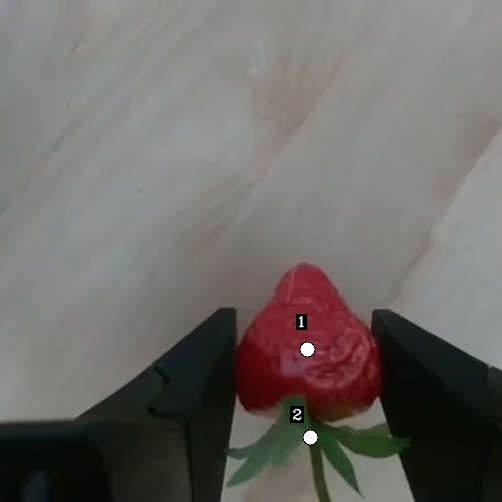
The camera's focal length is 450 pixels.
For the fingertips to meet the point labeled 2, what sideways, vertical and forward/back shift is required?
0.2 centimeters left, 0.8 centimeters down and 2.6 centimeters back, gripper frame.
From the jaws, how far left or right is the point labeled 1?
Best guess: 0.3 centimeters left.
